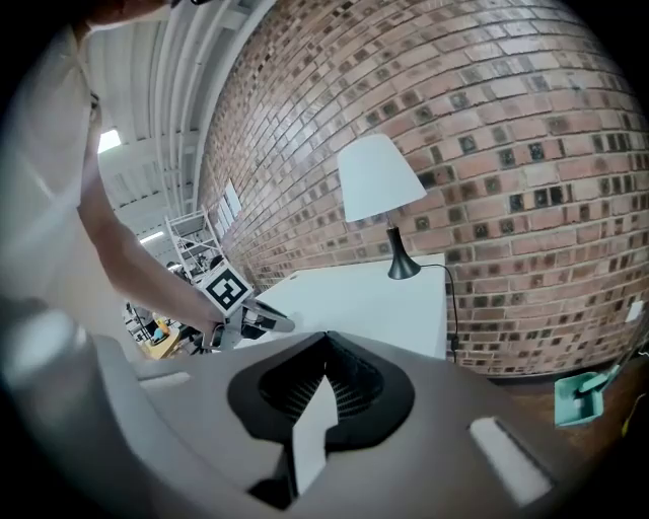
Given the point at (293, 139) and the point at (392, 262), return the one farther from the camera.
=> The point at (293, 139)
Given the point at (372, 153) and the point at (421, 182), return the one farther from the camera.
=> The point at (421, 182)
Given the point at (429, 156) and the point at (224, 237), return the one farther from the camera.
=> The point at (224, 237)
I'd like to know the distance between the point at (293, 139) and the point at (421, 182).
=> 22.0 inches
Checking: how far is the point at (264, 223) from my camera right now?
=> 39.8 inches
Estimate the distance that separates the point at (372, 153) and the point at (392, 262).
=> 11.5 inches
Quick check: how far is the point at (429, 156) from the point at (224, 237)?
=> 89.1 inches
